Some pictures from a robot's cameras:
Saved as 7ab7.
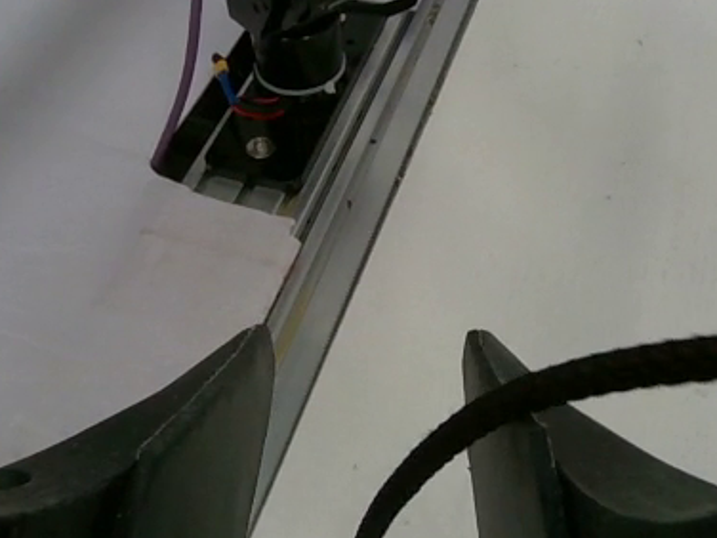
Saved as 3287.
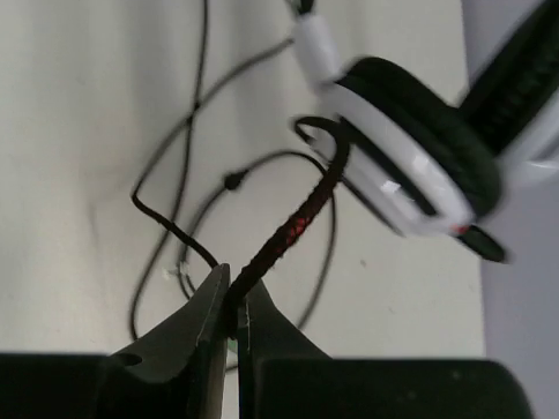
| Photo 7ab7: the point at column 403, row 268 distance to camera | 0.457m |
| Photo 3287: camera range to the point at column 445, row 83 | 0.592m |
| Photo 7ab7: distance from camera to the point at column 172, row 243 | 0.475m |
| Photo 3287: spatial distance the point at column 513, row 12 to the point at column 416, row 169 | 0.487m |
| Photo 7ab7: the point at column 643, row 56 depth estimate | 0.565m |
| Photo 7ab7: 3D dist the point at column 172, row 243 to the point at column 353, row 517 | 0.209m |
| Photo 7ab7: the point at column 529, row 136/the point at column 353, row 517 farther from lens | the point at column 529, row 136 |
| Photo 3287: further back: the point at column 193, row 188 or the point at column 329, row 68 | the point at column 193, row 188 |
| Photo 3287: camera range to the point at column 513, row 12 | 0.568m |
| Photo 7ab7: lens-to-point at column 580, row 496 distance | 0.071m |
